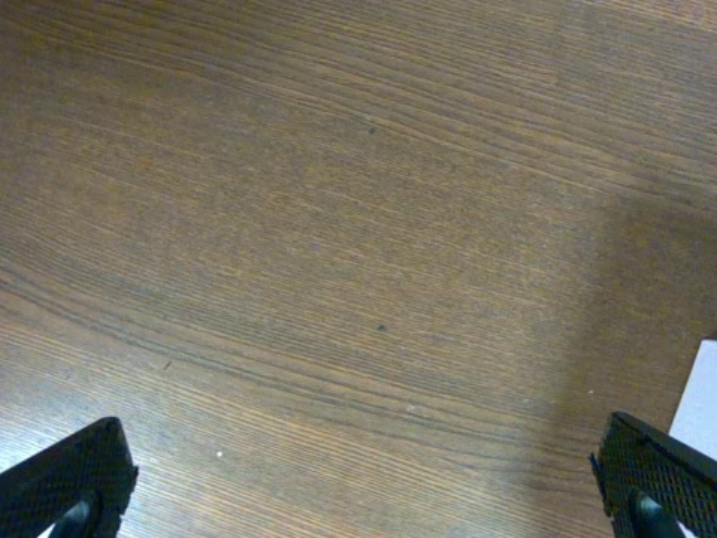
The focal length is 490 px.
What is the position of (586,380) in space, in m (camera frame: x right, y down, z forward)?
(0.126, 0.062, 0.265)

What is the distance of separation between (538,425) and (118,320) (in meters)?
0.25

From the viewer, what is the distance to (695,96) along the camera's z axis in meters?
0.27

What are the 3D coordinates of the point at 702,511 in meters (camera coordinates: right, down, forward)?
(0.048, 0.034, 0.066)

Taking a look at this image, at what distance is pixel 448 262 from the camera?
0.28 metres

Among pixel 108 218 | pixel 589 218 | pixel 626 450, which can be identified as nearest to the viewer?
pixel 626 450

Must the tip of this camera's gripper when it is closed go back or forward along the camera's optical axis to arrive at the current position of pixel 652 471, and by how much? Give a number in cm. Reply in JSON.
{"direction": "back", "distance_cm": 1.9}

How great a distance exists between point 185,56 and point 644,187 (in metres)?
0.28

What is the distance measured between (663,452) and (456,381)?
20.0 cm

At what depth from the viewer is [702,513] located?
0.07 metres

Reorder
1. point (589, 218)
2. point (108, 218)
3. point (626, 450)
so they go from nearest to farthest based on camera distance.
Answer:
point (626, 450), point (589, 218), point (108, 218)

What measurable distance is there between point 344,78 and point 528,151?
116 millimetres

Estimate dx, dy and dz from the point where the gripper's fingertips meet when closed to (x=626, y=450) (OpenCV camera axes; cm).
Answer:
(4.6, -0.2, -1.1)

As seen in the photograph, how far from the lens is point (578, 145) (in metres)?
0.27

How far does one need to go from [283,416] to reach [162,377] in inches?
2.96

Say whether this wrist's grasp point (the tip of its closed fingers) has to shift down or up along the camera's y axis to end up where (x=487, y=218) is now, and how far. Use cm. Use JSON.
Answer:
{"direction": "up", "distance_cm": 6.2}

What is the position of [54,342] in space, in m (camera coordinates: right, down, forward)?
(-0.183, 0.044, 0.293)

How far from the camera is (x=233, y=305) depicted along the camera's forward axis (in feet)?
0.93

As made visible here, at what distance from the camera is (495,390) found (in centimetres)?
26.9

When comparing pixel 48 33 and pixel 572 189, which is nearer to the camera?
pixel 572 189

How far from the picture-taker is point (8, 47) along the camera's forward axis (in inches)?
12.14

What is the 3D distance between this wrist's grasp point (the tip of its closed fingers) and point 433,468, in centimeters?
19.5

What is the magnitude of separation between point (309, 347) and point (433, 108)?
0.16 meters

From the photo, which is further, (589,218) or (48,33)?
(48,33)

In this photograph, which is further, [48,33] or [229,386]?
[48,33]

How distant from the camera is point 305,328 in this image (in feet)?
0.92

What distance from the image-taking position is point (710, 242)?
0.865 ft
